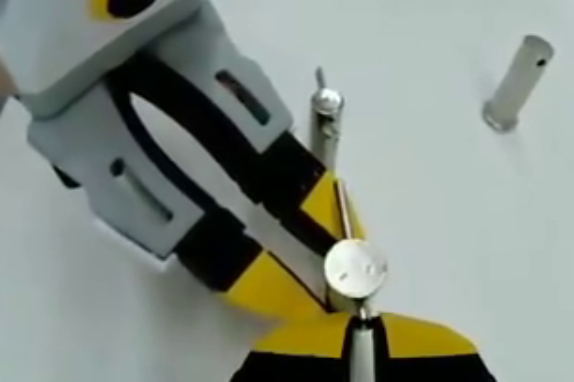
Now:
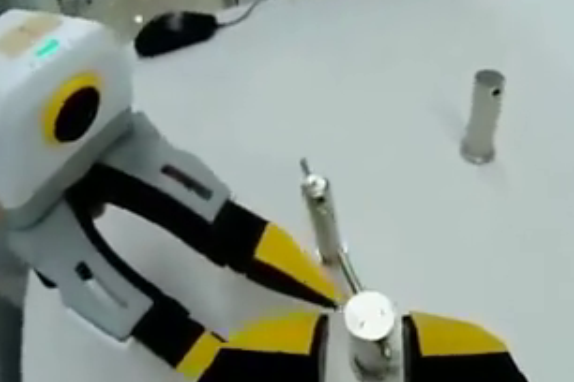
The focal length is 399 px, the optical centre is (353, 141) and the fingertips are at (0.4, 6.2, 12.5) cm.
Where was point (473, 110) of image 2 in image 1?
[509, 74]
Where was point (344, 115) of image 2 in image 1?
[373, 37]
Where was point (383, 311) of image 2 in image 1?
[369, 269]
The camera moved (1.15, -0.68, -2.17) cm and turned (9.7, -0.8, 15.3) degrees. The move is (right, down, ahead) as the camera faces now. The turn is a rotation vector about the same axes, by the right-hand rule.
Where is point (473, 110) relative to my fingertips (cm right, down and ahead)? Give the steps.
Match in image 1: (509, 74)
Lens distortion: too large to triangulate
Depth ≈ 24.7 cm
Right of the camera ≈ 7.7 cm
Down from the camera ≈ -2.0 cm
From the fingertips = (right, down, depth) - fingertips = (7.7, -2.0, 24.7) - (0.4, 6.2, 12.5) = (7.3, -8.2, 12.2) cm
If I closed now, would that point be between the fingertips? no
